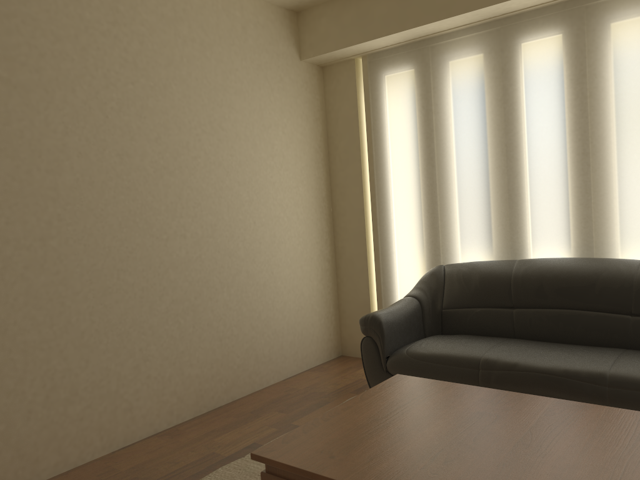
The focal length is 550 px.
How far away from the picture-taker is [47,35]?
3016mm

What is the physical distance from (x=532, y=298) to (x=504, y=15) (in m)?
1.95

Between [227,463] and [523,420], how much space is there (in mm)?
1644

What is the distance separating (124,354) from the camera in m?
3.34

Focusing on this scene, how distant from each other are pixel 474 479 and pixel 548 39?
3066mm

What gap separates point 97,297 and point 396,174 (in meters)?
2.47

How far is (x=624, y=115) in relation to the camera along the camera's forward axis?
11.4 ft

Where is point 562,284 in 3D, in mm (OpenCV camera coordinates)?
(1488, 270, 3397)

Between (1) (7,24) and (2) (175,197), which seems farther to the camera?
(2) (175,197)

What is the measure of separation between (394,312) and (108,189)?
1.96 m

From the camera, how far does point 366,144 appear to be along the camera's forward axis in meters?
4.81

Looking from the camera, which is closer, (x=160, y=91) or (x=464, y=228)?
(x=160, y=91)

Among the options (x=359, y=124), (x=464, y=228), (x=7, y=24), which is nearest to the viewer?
(x=7, y=24)

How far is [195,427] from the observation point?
3.57 meters

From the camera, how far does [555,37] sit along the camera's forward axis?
12.1 feet

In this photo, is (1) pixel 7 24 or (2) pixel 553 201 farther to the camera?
(2) pixel 553 201

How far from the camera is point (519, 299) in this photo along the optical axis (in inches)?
140

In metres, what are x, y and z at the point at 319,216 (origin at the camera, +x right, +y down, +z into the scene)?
(-0.01, -0.20, 4.84)

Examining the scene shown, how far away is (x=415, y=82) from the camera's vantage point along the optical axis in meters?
4.35

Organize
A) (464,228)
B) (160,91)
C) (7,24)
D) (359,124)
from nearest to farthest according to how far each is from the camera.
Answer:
(7,24)
(160,91)
(464,228)
(359,124)

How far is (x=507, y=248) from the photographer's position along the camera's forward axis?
4004mm

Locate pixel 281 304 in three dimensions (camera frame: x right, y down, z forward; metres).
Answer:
(-0.31, 0.52, 4.44)

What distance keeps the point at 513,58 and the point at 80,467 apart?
377 centimetres
